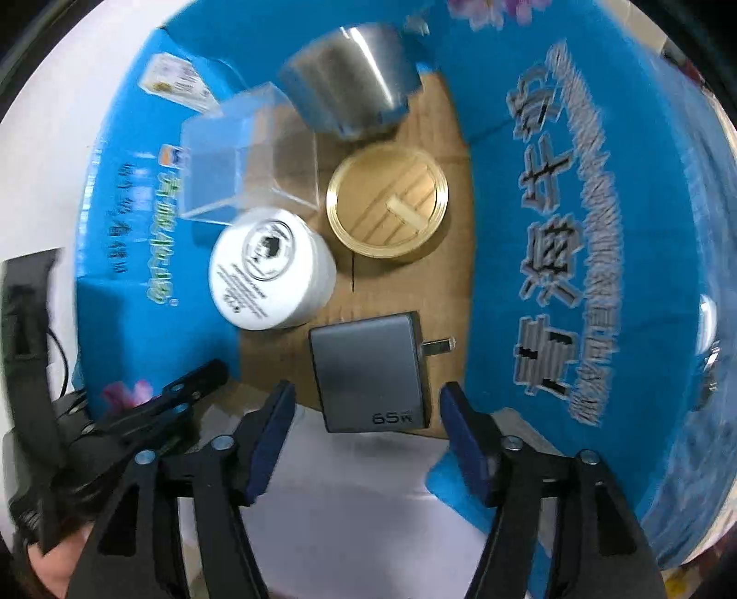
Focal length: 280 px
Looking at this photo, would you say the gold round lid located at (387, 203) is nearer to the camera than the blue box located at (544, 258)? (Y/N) N
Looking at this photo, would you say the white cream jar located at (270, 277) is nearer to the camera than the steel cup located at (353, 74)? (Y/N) N
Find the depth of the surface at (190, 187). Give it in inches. 5.2
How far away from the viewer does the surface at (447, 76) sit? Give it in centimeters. 13.5
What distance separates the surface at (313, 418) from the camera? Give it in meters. 0.183
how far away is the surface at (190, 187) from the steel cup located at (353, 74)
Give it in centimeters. 10.9
